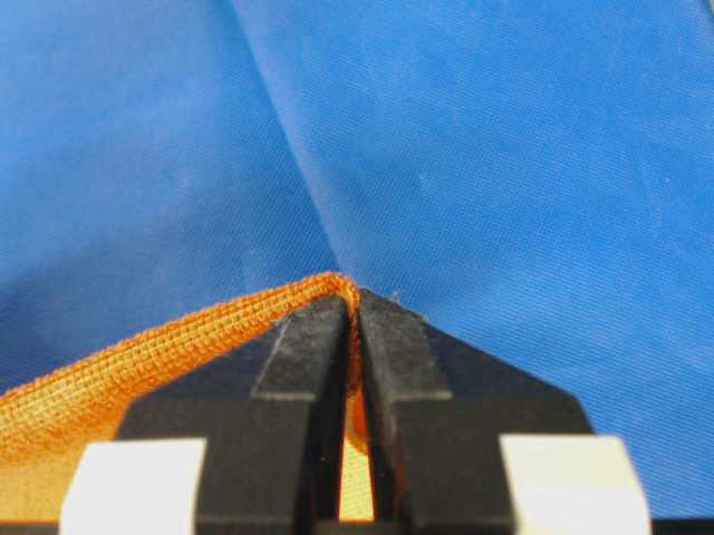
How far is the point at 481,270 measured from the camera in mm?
253

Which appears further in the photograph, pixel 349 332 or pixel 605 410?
pixel 605 410

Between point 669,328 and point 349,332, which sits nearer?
point 349,332

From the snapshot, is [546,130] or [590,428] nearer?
[590,428]

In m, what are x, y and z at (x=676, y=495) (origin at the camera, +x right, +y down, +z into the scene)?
(0.108, 0.073, 0.241)

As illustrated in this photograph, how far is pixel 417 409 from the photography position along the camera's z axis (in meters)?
0.085

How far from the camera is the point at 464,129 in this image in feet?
0.870

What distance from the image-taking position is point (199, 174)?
0.249m

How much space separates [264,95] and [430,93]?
60 mm

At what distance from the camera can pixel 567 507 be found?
77mm

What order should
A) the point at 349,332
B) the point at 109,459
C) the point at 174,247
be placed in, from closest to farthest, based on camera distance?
the point at 109,459 < the point at 349,332 < the point at 174,247

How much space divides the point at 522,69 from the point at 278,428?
0.749ft

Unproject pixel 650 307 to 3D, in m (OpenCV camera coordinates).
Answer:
(0.105, 0.010, 0.256)

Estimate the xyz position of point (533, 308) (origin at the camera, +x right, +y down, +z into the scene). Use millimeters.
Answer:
(63, 11, 252)

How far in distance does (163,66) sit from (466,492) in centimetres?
21.9

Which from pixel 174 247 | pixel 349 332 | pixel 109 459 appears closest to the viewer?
pixel 109 459

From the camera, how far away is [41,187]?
0.795ft

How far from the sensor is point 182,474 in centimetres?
7.7

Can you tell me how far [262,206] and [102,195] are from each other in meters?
0.054

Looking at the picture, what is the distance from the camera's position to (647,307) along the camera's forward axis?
0.839 ft

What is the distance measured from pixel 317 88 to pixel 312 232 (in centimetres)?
5.4

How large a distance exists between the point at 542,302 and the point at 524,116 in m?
0.071

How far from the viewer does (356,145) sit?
25.8cm
